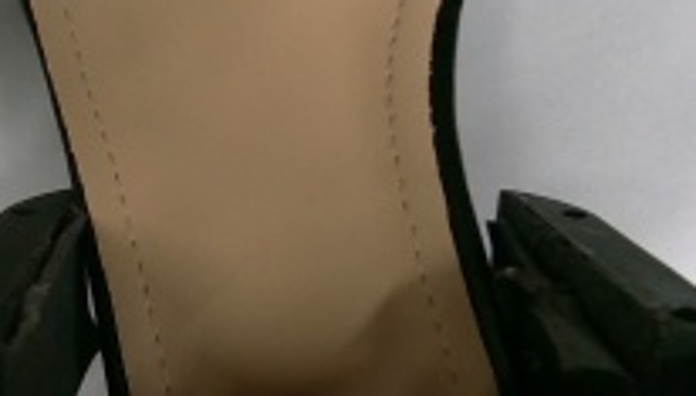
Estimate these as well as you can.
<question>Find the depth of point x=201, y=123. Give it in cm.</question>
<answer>8.3 cm</answer>
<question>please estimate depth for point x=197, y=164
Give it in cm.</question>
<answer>8.2 cm</answer>
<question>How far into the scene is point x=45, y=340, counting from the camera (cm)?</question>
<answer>7.1 cm</answer>
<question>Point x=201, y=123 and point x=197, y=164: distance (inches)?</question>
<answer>0.2 in</answer>
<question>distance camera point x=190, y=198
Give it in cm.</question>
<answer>8.1 cm</answer>
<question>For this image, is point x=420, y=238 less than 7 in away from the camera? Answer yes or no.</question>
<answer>yes</answer>
